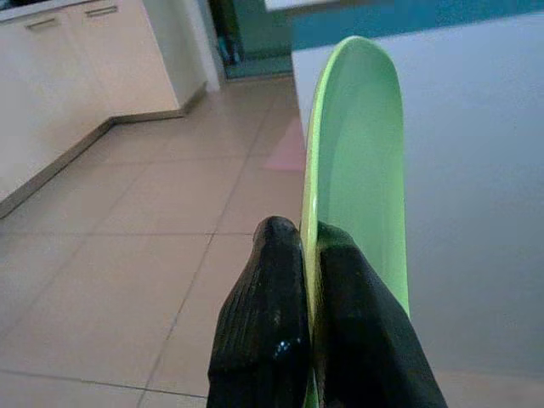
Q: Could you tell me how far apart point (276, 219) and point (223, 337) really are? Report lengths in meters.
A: ~0.032 m
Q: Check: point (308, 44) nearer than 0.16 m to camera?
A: No
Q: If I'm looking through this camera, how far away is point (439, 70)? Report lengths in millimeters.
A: ~347 mm
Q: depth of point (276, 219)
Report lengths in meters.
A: ~0.085 m
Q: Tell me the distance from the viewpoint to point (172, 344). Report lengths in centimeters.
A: ~88.7 cm
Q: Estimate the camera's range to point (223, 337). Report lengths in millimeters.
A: ~63 mm
